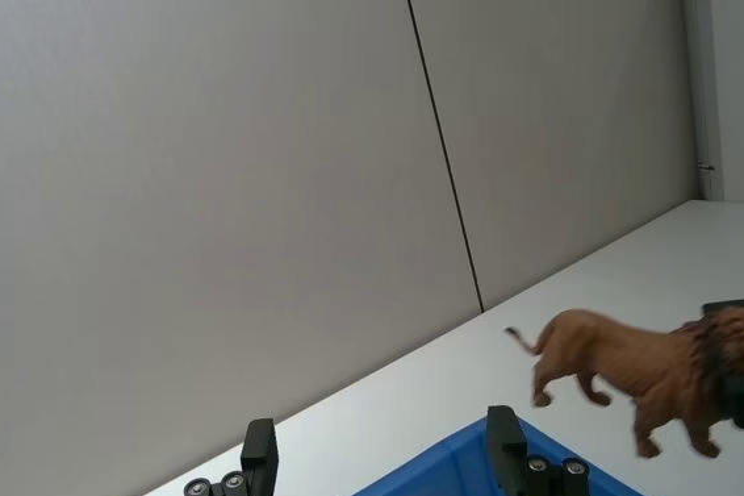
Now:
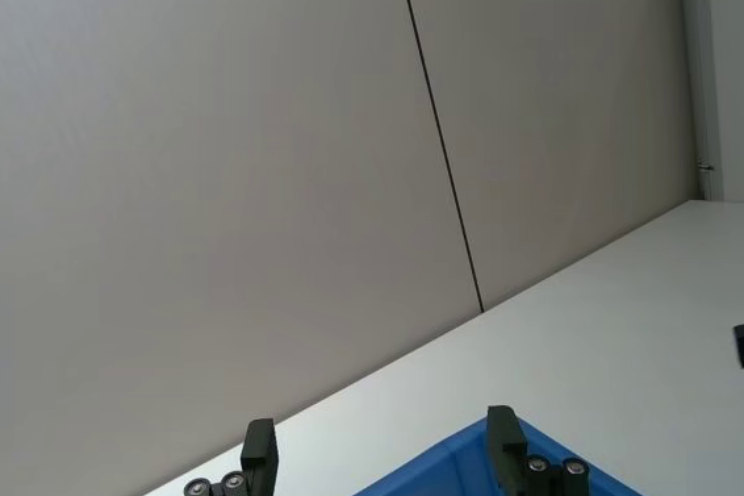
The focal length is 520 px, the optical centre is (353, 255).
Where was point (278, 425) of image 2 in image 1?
[277, 425]
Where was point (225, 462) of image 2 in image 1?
[225, 462]
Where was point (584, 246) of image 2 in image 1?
[584, 246]
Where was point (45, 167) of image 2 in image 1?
[45, 166]
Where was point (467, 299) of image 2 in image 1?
[467, 298]
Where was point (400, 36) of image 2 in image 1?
[400, 35]
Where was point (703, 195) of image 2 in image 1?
[704, 195]
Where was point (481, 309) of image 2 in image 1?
[482, 309]
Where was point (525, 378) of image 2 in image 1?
[525, 377]
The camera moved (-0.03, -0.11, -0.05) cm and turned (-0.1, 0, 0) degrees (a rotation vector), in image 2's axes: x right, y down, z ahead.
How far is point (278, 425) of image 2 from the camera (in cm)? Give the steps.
In image 1: (277, 425)
Lens distortion: small
With the camera's turn undone = (277, 425) rotated by (0.1, 0, 0) degrees = (277, 424)
Shift in x = 277 − 278 = -1 px, too small to triangulate
Estimated depth ≈ 55.2 cm
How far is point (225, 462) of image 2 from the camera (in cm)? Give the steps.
In image 1: (225, 462)
Lens distortion: small
With the camera's turn undone = (225, 462) rotated by (0.1, 0, 0) degrees = (225, 461)
Shift in y = 461 − 462 = -1 px, too small to triangulate
Estimated depth ≈ 51.4 cm
